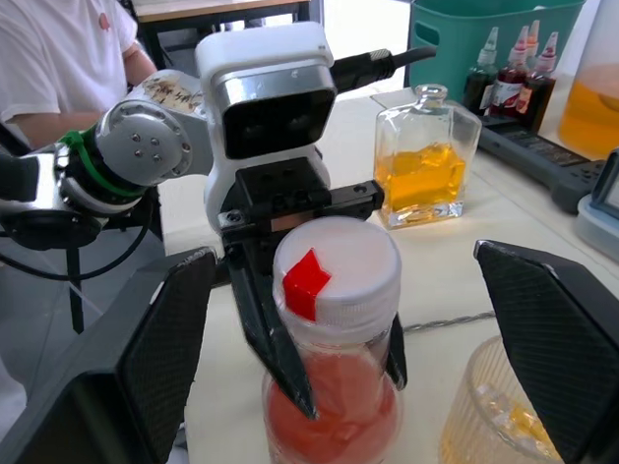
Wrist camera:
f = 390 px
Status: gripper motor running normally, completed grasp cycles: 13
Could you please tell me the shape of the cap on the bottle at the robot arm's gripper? Round, like a short cylinder.
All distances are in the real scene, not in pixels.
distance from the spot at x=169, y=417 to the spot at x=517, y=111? approximately 61.0 cm
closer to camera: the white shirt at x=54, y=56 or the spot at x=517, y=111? the spot at x=517, y=111
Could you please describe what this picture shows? A white robot arm with a black gripper is at a white-capped bottle of red liquid on a pale table, with other bottles and containers nearby and a person in the background.
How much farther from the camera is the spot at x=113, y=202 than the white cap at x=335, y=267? approximately 18.5 cm
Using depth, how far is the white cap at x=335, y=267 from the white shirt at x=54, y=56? approximately 102.7 cm
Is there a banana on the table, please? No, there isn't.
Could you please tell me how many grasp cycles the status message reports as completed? The status message reports 13 completed grasp cycles.
